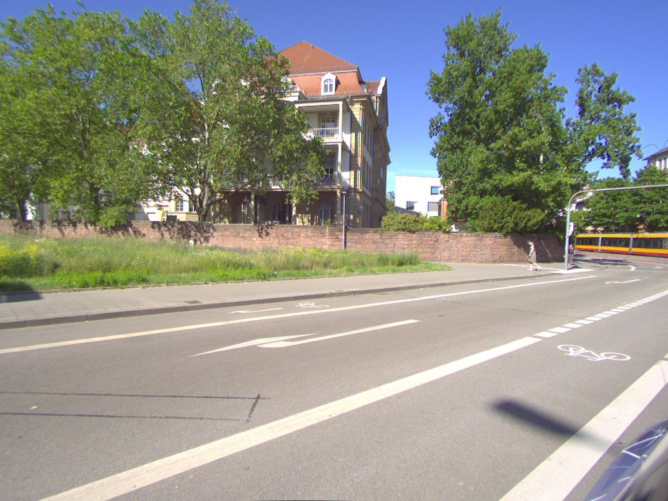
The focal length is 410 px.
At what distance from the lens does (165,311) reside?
875 cm

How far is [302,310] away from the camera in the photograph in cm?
937

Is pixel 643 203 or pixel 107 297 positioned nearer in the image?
pixel 107 297

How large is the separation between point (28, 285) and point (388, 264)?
15635 mm

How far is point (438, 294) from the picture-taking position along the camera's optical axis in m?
13.0

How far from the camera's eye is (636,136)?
3027 centimetres

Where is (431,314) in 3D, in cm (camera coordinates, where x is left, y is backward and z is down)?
(-211, -929, 134)

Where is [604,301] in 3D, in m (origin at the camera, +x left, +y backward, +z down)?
(-7.65, -12.40, 1.39)

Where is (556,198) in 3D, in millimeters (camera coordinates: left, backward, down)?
(-17333, -33840, -3898)

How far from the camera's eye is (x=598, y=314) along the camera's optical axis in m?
9.98

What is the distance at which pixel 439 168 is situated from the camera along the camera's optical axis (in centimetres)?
4103

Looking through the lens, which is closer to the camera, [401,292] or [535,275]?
[401,292]

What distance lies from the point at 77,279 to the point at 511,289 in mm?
13816

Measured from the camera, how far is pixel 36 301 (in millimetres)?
8505

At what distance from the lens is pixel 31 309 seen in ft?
25.1

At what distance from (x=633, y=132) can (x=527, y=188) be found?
32.5 feet

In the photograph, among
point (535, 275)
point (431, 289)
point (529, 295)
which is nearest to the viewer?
point (529, 295)

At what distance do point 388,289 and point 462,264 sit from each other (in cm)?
1405

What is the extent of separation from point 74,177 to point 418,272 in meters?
31.6

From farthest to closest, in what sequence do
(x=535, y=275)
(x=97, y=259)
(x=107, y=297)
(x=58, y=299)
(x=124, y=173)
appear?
(x=124, y=173), (x=535, y=275), (x=97, y=259), (x=107, y=297), (x=58, y=299)

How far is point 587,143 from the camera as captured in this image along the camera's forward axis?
33.0 m

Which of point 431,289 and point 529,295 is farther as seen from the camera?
point 431,289

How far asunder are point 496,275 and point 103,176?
2505 centimetres
